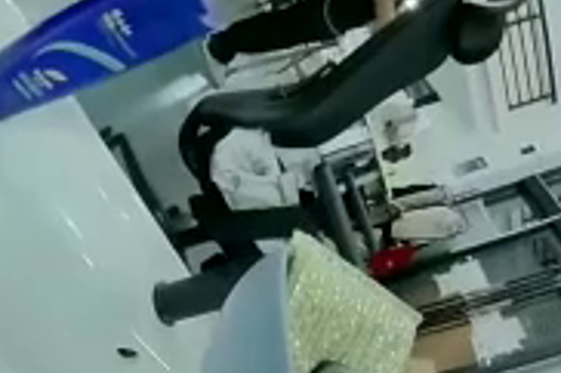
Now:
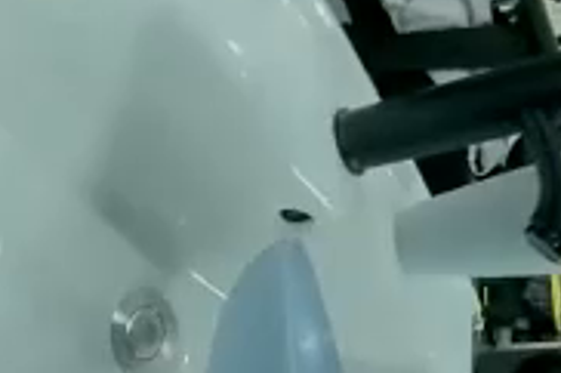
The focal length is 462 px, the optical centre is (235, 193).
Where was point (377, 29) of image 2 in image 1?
[216, 205]
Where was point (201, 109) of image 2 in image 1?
[64, 289]
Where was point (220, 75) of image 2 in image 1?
[76, 269]
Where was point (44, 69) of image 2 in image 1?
out of view
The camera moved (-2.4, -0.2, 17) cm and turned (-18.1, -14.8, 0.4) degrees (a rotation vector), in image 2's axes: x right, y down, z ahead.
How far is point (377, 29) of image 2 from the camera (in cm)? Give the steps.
Match in image 1: (216, 205)
Lens distortion: too large to triangulate
Depth: about 68.9 cm
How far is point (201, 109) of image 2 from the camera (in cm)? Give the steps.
Match in image 1: (64, 289)
Lens distortion: too large to triangulate
Depth: about 20.3 cm
